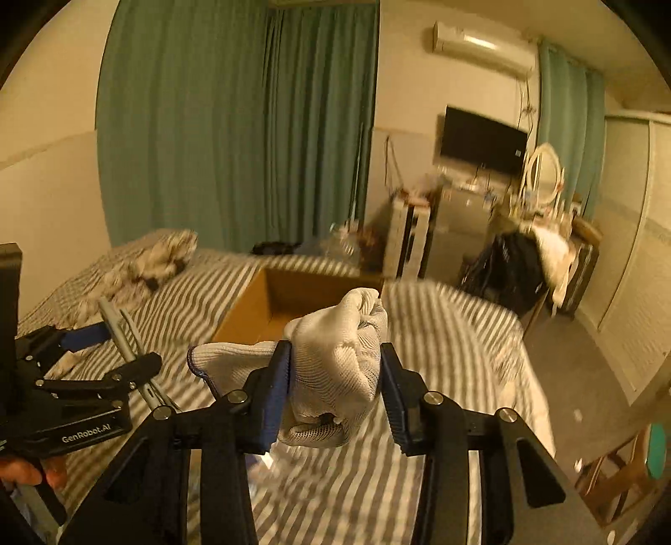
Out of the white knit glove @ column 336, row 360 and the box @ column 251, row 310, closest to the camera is the white knit glove.
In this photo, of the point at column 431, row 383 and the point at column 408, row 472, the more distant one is the point at column 431, row 383.
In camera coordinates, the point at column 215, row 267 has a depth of 23 inches.
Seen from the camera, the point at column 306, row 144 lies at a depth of 79 inches.
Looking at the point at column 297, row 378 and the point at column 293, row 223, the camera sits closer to the point at column 297, row 378.
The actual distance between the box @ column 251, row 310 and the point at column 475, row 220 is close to 68 inches.
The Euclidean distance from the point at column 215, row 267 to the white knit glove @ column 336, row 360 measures 22 inches.
